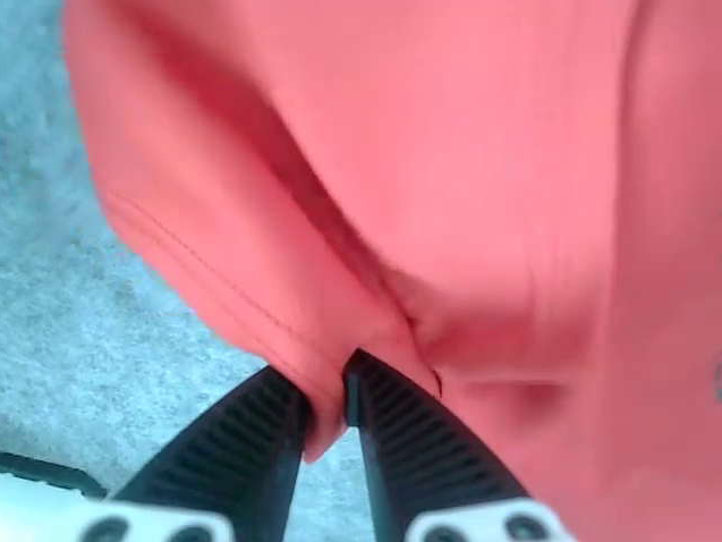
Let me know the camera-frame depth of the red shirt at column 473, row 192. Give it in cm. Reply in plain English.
The range from the camera to the red shirt at column 473, row 192 is 12.9 cm.

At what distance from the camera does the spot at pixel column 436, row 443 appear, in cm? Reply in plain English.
The range from the camera to the spot at pixel column 436, row 443 is 9.4 cm.

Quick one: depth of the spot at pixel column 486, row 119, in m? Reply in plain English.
Seen from the camera, the spot at pixel column 486, row 119 lies at a depth of 0.121 m.

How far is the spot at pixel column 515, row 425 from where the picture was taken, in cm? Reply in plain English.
In camera coordinates, the spot at pixel column 515, row 425 has a depth of 16.7 cm.

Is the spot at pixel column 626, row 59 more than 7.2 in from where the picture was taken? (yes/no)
No.

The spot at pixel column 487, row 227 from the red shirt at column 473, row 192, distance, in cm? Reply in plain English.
The 3D distance between the spot at pixel column 487, row 227 and the red shirt at column 473, row 192 comes to 1.1 cm.

